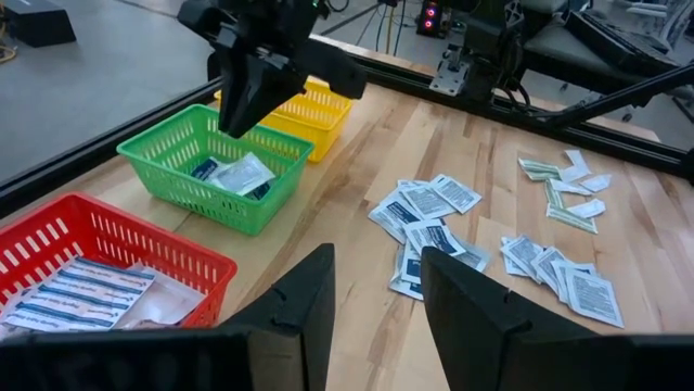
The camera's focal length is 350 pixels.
How far does the green basket at (165, 152) lie from the point of view of this shot (m)? Return JSON.
Answer:
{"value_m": 0.364}
How far does the red basket at (76, 226) lie from the point of view of this shot (m)? Return JSON.
Answer:
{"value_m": 0.270}
Left or right of the gripper: the red basket at (76, 226)? Return JSON.
Answer:
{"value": "left"}
gripper has to go left to reach the green basket at (165, 152)? Return JSON.
Answer:
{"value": true}
